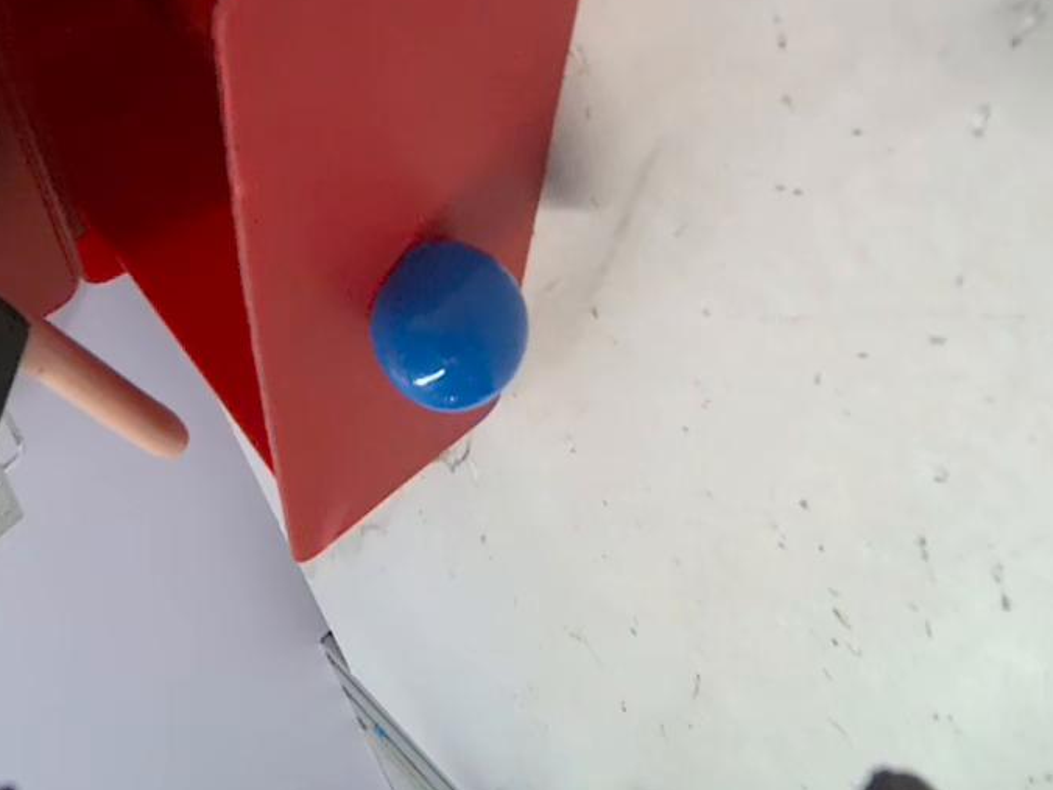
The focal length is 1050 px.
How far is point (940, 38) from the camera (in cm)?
12.8
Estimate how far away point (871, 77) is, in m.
0.139
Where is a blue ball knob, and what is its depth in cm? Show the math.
Pixel: (444, 318)
Edge pixels: (394, 272), (507, 385)
Size in the image = √((507 - 394)² + (385 - 272)²) = 160 px
True size ≈ 2.9 cm
Distance = focal length × true size / size in the image = 1050 × 2.9 / 160 = 19.0 cm
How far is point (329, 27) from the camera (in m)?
0.145
